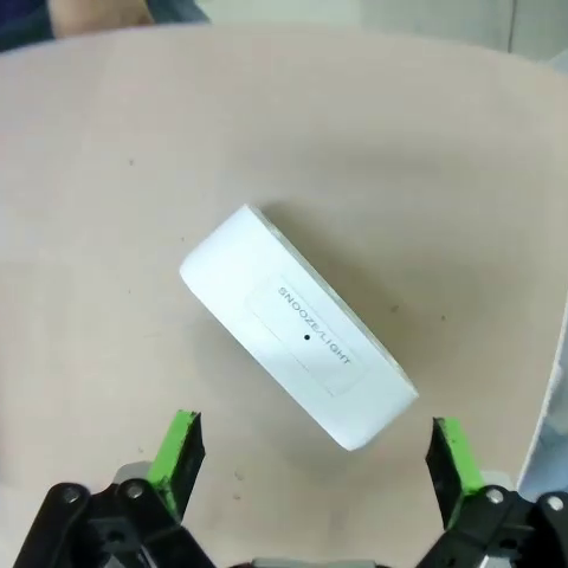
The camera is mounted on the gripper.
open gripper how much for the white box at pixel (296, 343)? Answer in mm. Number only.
47
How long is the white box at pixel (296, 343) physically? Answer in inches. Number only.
4.8
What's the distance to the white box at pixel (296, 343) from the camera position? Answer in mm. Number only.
194
